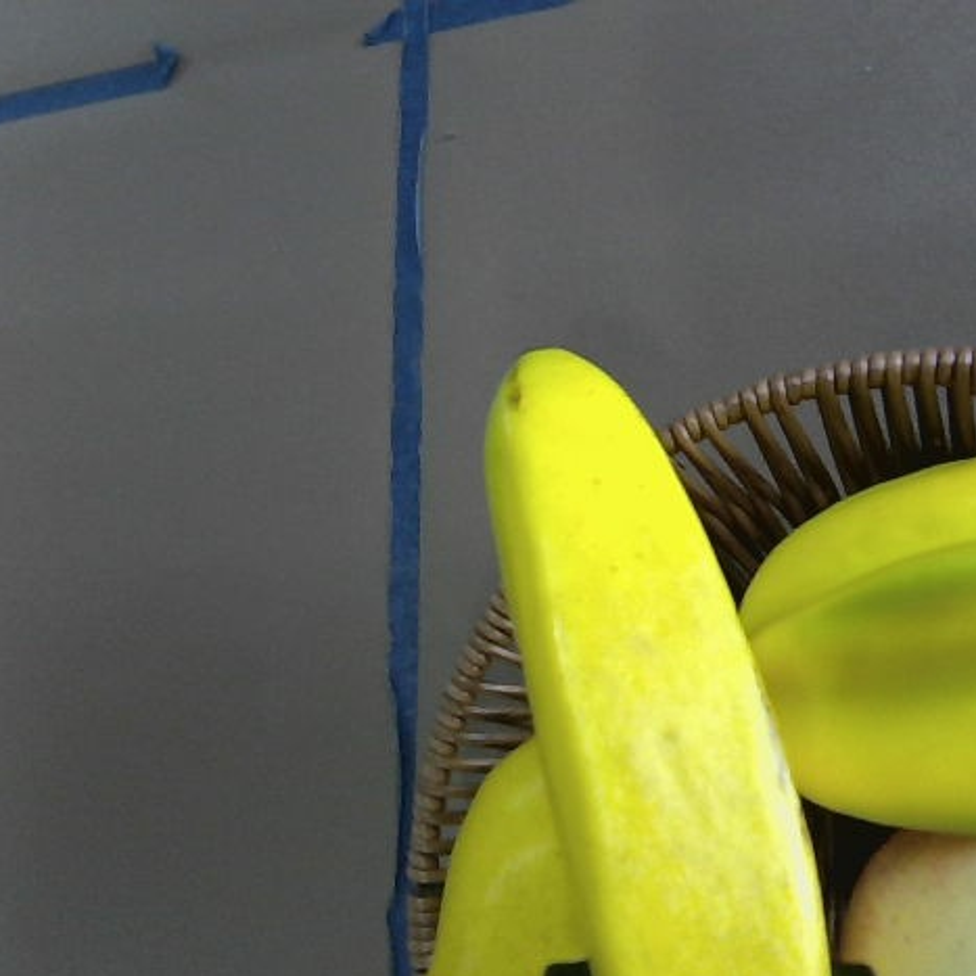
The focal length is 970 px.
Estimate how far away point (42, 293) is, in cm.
32.9
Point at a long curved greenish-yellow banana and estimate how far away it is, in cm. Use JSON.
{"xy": [676, 803], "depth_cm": 12.7}
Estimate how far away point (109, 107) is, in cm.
32.5
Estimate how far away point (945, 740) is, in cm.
16.4
